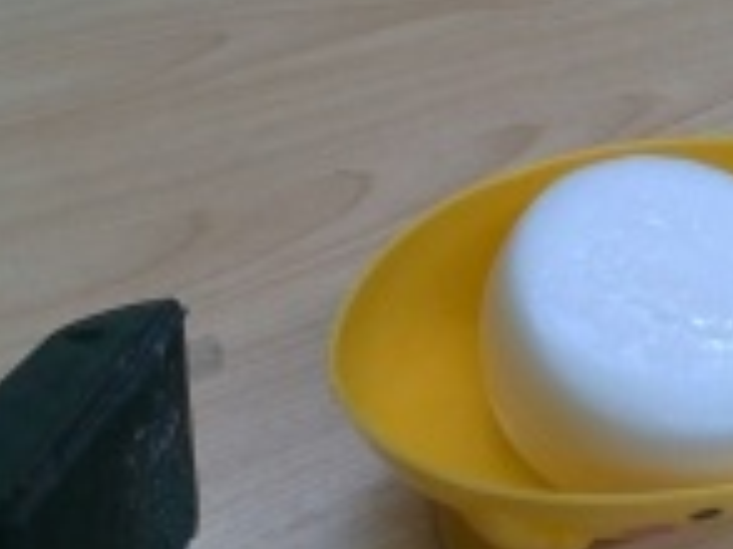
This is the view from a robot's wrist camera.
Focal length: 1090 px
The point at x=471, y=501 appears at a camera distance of one hundred seventy-five millimetres.
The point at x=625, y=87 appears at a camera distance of three hundred five millimetres.
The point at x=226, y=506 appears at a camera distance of two hundred twenty-seven millimetres.
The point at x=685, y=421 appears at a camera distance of one hundred seventy-two millimetres.
